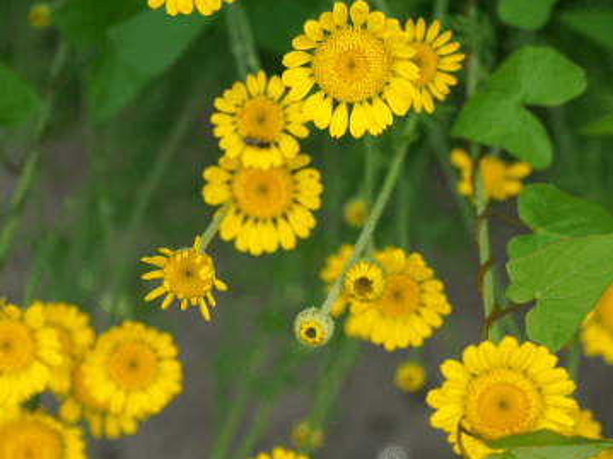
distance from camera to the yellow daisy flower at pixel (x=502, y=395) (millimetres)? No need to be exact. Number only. 265
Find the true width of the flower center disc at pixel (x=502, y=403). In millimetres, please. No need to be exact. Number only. 17
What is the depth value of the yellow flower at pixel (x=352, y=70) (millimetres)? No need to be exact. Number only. 264
